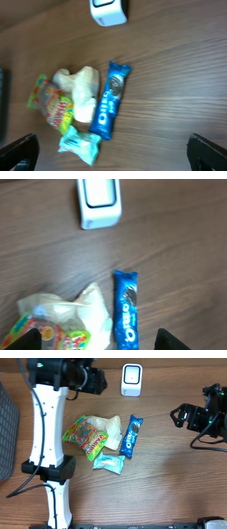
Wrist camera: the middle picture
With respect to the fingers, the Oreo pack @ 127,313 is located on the right.
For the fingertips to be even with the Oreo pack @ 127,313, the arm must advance 10 in.
